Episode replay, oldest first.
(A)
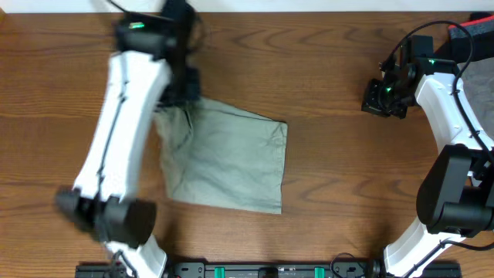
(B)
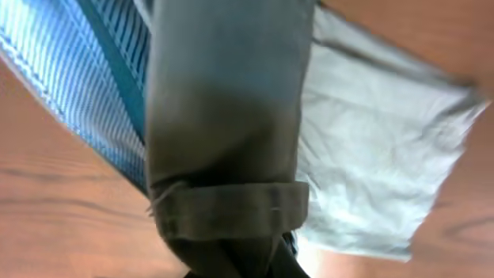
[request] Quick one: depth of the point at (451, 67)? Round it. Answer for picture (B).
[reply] 30 cm
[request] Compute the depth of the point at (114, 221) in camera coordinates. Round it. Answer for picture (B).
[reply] 40 cm
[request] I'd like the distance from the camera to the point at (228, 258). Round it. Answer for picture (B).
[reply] 6 cm
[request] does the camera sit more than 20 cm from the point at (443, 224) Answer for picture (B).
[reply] Yes
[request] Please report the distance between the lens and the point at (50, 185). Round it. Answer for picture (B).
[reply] 39 cm
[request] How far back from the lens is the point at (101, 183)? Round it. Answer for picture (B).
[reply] 38 cm
